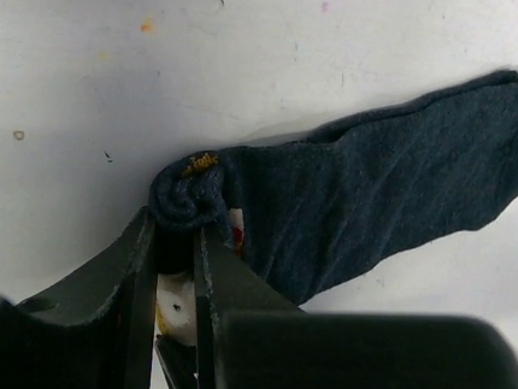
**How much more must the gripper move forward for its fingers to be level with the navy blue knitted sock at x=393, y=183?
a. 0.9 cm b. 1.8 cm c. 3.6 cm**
c

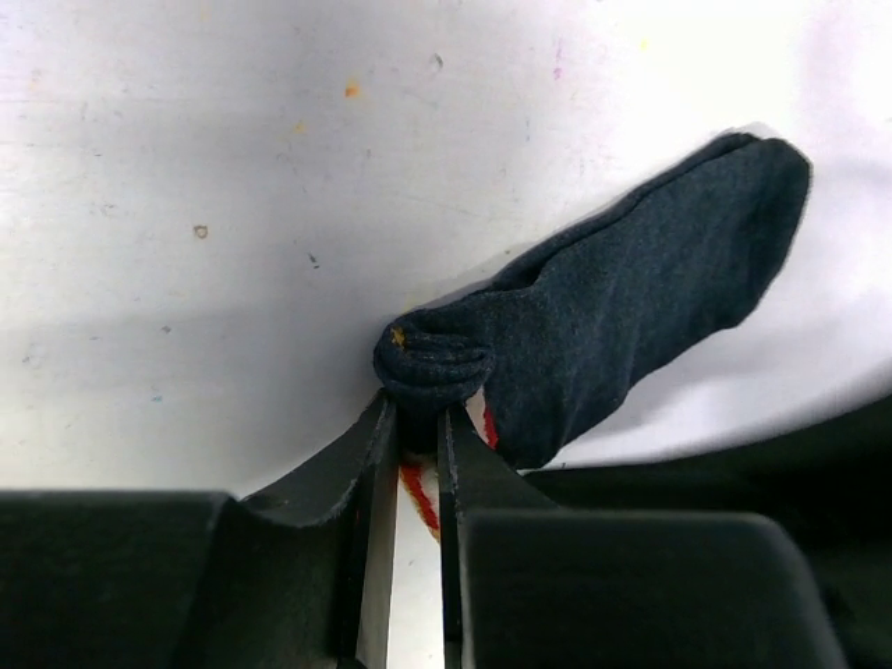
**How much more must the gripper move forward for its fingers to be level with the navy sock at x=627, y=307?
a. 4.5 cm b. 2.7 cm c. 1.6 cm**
a

